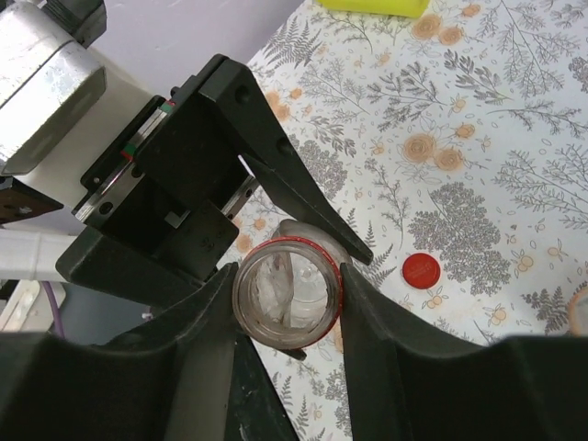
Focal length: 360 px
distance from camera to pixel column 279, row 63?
around 24.5in
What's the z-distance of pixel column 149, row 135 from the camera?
around 5.8in
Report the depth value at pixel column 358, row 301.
around 4.2in
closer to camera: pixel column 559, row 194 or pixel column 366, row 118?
pixel column 559, row 194
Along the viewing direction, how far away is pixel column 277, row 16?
around 26.3in
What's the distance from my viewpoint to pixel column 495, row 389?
around 1.2in
